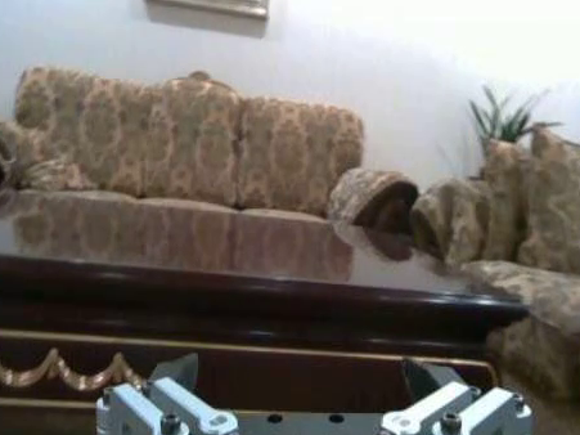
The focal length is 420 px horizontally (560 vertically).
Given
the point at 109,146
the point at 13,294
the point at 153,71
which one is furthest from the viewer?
the point at 153,71

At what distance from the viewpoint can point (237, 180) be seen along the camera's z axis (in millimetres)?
2486

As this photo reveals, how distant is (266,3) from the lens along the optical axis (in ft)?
9.052

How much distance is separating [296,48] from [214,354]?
2312 mm

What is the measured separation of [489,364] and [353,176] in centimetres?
152.2

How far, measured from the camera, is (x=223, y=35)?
274.9 cm

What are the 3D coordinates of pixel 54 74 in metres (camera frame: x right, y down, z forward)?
(-1.342, -0.614, 2.352)

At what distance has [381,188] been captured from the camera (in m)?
1.965

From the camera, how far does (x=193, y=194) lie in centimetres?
237.1

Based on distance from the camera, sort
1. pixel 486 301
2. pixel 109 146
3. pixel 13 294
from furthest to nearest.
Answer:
pixel 109 146
pixel 486 301
pixel 13 294

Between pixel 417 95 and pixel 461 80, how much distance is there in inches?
12.77

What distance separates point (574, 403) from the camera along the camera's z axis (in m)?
1.128

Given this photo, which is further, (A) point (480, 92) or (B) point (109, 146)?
(A) point (480, 92)

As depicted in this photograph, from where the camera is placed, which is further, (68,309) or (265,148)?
(265,148)

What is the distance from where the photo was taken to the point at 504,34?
9.830 ft

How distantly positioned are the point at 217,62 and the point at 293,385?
226.0 centimetres

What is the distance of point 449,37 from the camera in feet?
9.672

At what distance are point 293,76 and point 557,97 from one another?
1905 mm

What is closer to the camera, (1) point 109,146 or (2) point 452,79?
(1) point 109,146

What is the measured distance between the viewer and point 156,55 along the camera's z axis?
2.698 m

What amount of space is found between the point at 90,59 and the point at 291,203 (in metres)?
1.461

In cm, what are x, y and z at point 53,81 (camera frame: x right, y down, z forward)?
(-134.6, -57.9, 234.6)

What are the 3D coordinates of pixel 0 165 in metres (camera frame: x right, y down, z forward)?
(-1.302, -0.176, 1.837)
